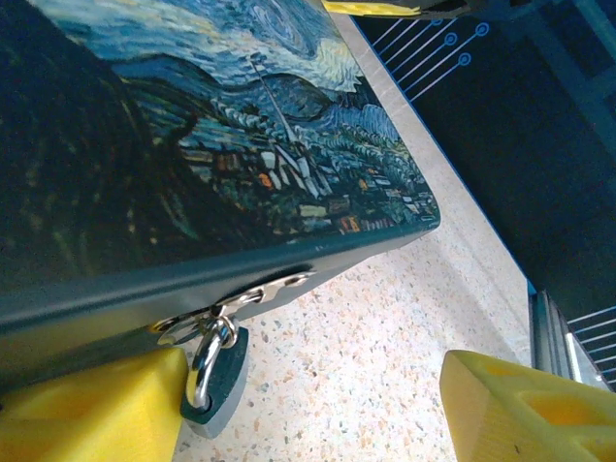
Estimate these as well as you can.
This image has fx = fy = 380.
depth from camera for point [455, 25]
Measure in cm. Reply in plain English.
=> Looking through the camera, point [455, 25] is about 55.2 cm away.
The bright silver shackle at [205, 359] and point [456, 281]: which one is nearer to the camera? Reply in plain English.
=> Comparing how far the bright silver shackle at [205, 359] and point [456, 281] are from the camera, the nearer is the bright silver shackle at [205, 359].
Which one is more distant from the lens: the hasp at [275, 287] or point [512, 188]? Reply in plain English.
=> Between the hasp at [275, 287] and point [512, 188], the more distant from the lens is point [512, 188].
depth of point [569, 166]
Measure in cm. Reply in plain English.
=> From the lens, point [569, 166] is about 53.1 cm away.
Checking: how far is point [175, 67] from my camera right now in cm? Reply in plain English.
=> The distance from the camera to point [175, 67] is 6.9 cm.
farther from camera: point [518, 373] or point [13, 83]? Reply in plain English.
=> Of the two, point [518, 373] and point [13, 83], the farther is point [518, 373].
